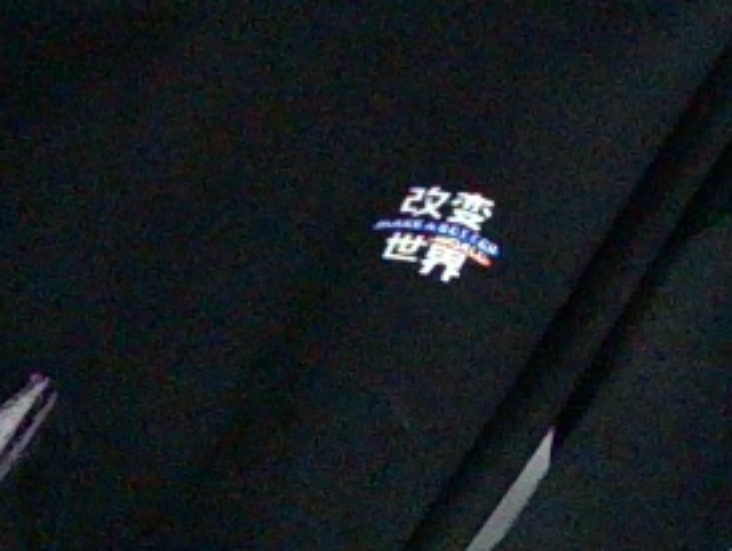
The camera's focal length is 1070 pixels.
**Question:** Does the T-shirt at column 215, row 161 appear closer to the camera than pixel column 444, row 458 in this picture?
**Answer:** yes

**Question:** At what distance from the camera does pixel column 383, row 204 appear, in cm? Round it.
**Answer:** 33 centimeters

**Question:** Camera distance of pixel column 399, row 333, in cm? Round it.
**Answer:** 36 centimeters

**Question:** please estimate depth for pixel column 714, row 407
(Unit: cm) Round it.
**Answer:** 37 centimeters

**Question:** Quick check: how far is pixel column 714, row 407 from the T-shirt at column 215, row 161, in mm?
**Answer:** 190 millimeters

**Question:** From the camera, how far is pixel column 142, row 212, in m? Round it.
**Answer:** 0.32 meters

